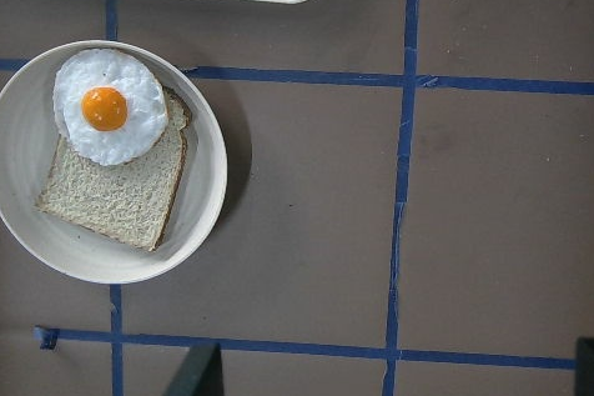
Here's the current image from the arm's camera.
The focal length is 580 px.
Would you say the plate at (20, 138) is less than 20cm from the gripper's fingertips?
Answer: no
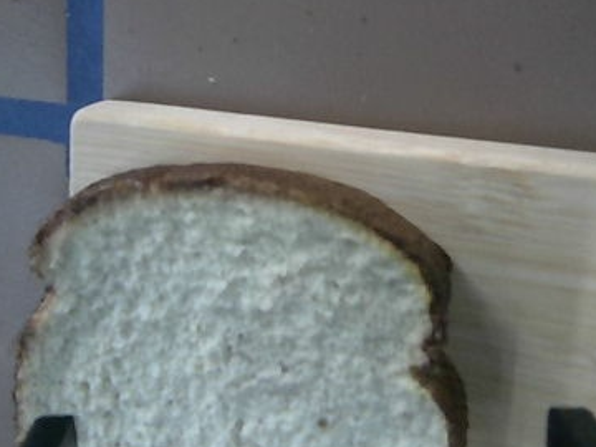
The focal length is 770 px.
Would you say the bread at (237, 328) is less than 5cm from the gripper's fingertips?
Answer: yes
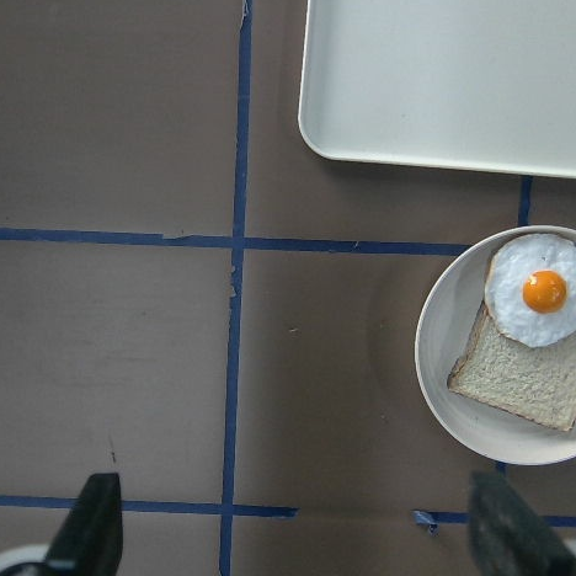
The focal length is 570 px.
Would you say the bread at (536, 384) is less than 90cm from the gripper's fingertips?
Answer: yes
